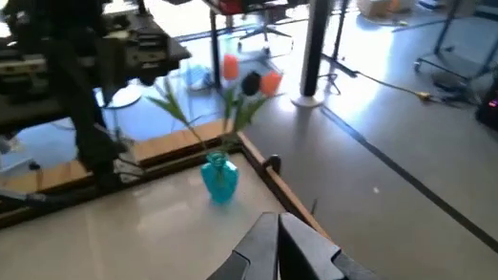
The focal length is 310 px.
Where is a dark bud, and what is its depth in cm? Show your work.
Pixel: (250, 85)
Edge pixels: (246, 93), (256, 73)
Apparent span = sqrt((256 - 246)^2 + (93 - 73)^2) = 22 px
Real span: about 4.1 cm
Distance from the camera = focal length * real span / apparent span = 310 * 4.1 / 22 = 57.8 cm
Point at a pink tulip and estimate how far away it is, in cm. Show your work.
Pixel: (271, 79)
Edge pixels: (264, 94), (275, 72)
Apparent span = sqrt((275 - 264)^2 + (94 - 72)^2) = 25 px
Real span: about 4.8 cm
Distance from the camera = focal length * real span / apparent span = 310 * 4.8 / 25 = 59.5 cm
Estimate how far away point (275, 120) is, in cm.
255.9
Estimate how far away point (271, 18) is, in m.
3.291
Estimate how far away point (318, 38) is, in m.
2.368
